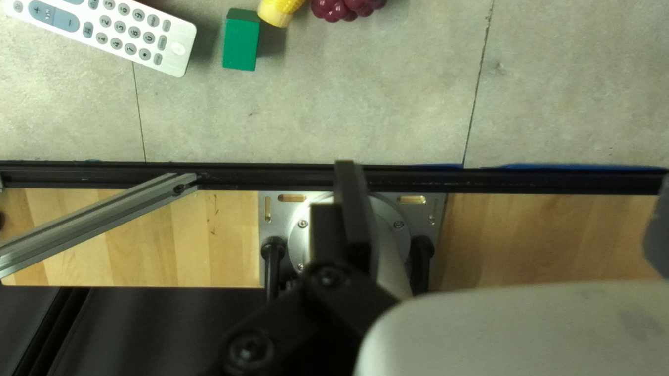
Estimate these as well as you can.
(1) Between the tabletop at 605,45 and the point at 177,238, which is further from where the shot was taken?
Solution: the point at 177,238
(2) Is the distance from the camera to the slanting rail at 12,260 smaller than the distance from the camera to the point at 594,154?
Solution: yes
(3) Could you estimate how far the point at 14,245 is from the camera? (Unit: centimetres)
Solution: about 37.1 centimetres
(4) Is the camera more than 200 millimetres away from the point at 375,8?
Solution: yes
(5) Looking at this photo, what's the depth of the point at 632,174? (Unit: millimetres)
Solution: about 538 millimetres
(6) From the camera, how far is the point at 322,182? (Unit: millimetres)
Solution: about 510 millimetres
